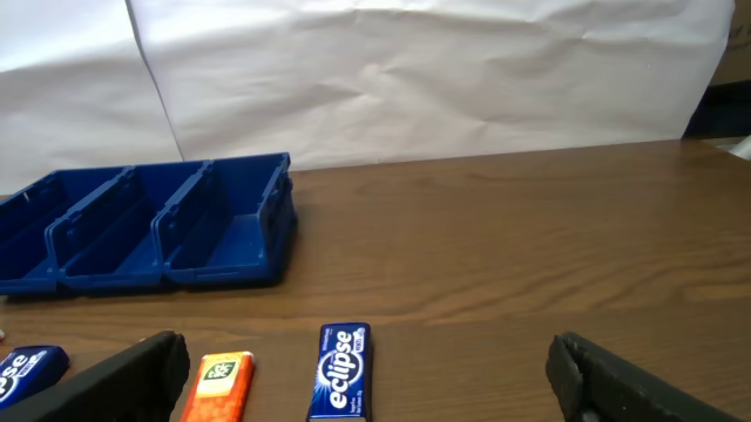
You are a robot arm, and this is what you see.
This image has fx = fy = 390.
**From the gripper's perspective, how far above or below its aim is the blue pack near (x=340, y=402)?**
down: 146 millimetres

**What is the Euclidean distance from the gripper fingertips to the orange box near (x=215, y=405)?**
211 millimetres

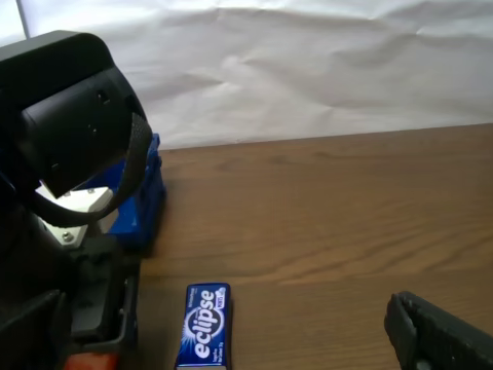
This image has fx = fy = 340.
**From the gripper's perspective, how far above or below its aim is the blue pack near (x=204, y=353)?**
down: 146 millimetres

